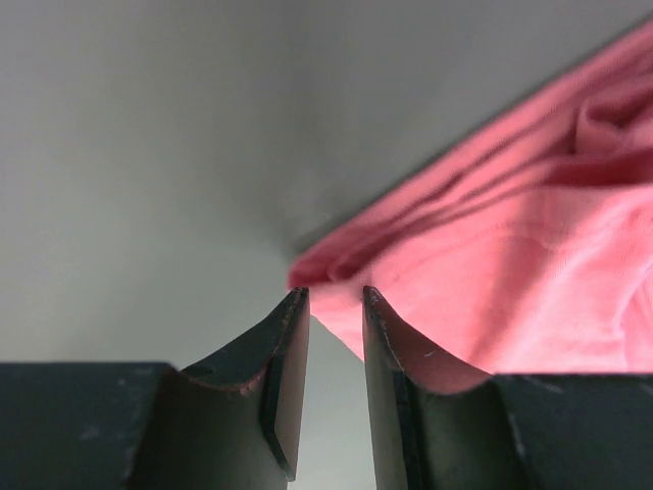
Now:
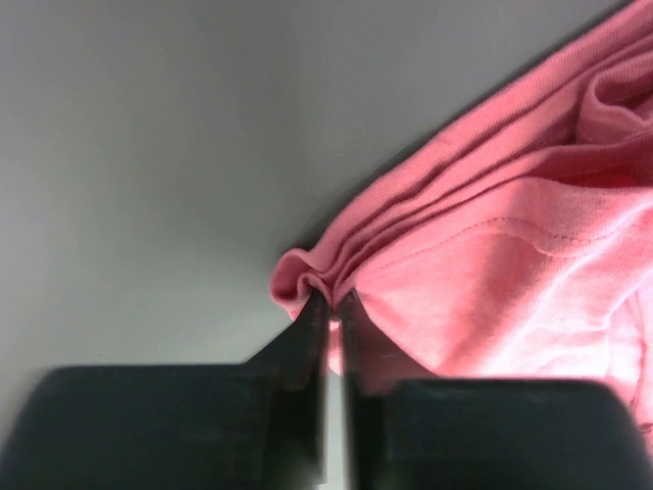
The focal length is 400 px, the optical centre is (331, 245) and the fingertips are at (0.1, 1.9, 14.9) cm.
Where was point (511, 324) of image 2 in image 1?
[524, 316]
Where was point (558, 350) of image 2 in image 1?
[570, 343]
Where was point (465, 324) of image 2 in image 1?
[485, 322]
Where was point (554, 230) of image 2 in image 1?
[555, 227]
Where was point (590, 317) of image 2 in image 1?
[597, 313]
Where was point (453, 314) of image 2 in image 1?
[475, 314]
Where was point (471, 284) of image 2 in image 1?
[491, 283]
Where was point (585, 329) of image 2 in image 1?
[594, 324]
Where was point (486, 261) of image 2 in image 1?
[504, 262]
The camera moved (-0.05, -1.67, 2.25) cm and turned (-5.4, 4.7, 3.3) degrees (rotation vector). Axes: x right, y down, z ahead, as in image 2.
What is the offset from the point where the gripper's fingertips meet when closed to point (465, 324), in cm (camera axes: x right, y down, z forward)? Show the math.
Match in image 1: (485, 322)
Lens distortion: small
Corrected for the turn = (485, 322) rotated by (5.4, -4.7, -3.3) degrees = (450, 274)
Shift in y = 274 − 324 = -50 px
Pixels from centre = 274 − 245 = 29 px
Depth = (focal length × move down − pixels from centre × move ahead) / shift = (400 × (-1.67) − 29 × 2.25) / (-50) = (-668 − 65.25) / (-50) = -733.25 / (-50) = 14.7 cm
Right of the camera = (x − centre x) × depth / focal length = (465 − 331) × 14.7 / 400 = 4.9 cm
Down from the camera = (y − centre y) × depth / focal length = (324 − 245) × 14.7 / 400 = 2.9 cm
From the fingertips = (right, down, depth) − fingertips = (4.9, 2.9, 14.7) − (0.1, 1.9, 14.9) = (4.8, 1.0, -0.2) cm
If I closed now, would that point be between the fingertips? maybe
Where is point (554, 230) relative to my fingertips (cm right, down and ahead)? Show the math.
Match in image 1: (555, 227)
Lens distortion: small
Corrected for the turn = (555, 227) rotated by (5.4, -4.7, -3.3) degrees = (513, 179)
Shift in y = 179 − 230 = -51 px
Pixels from centre = 179 − 245 = -66 px
Depth = (focal length × move down − pixels from centre × move ahead) / shift = (400 × (-1.67) − (-66) × 2.25) / (-51) = (-668 − (-148.5)) / (-51) = -519.5 / (-51) = 10.2 cm
Right of the camera = (x − centre x) × depth / focal length = (554 − 331) × 10.2 / 400 = 5.7 cm
Down from the camera = (y − centre y) × depth / focal length = (230 − 245) × 10.2 / 400 = -0.4 cm
From the fingertips = (right, down, depth) − fingertips = (5.7, -0.4, 10.2) − (0.1, 1.9, 14.9) = (5.6, -2.3, -4.7) cm
If I closed now, would that point be between the fingertips? no
